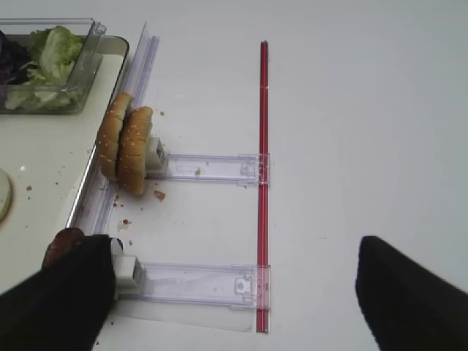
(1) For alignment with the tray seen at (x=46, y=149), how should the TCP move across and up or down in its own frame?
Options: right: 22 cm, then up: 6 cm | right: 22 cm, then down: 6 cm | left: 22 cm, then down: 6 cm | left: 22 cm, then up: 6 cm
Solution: left: 22 cm, then down: 6 cm
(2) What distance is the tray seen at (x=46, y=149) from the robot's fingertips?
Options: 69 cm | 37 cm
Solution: 37 cm
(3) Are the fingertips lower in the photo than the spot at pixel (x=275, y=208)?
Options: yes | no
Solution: yes
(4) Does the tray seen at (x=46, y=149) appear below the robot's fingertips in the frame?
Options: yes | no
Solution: no
